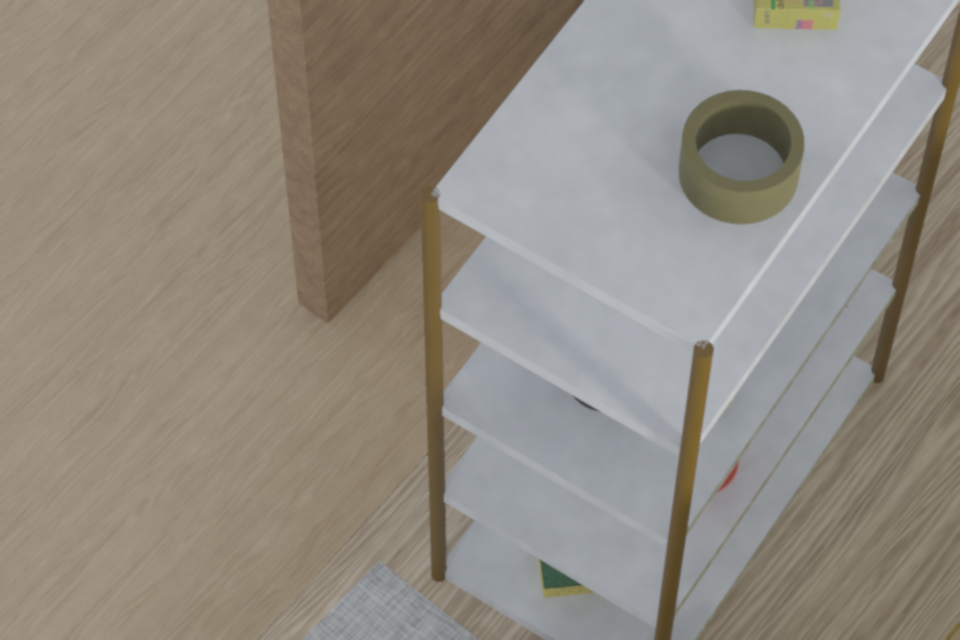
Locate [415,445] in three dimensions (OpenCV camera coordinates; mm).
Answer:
(-90, 175, 4034)

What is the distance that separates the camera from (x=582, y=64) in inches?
93.97

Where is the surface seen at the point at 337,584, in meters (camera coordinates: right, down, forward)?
(-0.145, 0.269, 2.943)

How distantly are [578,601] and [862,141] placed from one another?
616 mm

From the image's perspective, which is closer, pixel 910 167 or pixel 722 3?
pixel 722 3

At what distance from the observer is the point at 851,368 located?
305.2 cm

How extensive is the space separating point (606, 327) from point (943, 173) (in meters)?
0.849

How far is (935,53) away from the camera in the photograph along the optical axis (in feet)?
10.741

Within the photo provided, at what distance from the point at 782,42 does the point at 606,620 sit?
0.746 m

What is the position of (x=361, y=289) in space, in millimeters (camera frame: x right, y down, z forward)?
(-170, -44, 4155)

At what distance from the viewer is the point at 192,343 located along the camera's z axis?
13.499 ft

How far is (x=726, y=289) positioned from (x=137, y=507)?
1852mm

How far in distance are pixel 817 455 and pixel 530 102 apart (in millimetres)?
773

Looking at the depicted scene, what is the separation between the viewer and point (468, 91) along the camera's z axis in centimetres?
405.7

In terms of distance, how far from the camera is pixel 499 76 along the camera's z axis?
4.121 meters

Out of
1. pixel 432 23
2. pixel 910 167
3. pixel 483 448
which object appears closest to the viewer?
pixel 483 448

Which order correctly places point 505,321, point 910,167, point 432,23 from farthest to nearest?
point 432,23
point 910,167
point 505,321

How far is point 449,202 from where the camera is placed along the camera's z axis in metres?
2.319

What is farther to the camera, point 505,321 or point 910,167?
point 910,167

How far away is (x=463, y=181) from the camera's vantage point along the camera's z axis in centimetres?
232.9

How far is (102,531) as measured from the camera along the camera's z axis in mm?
3966

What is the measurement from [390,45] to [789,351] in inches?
48.13

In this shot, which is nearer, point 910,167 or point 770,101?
point 770,101
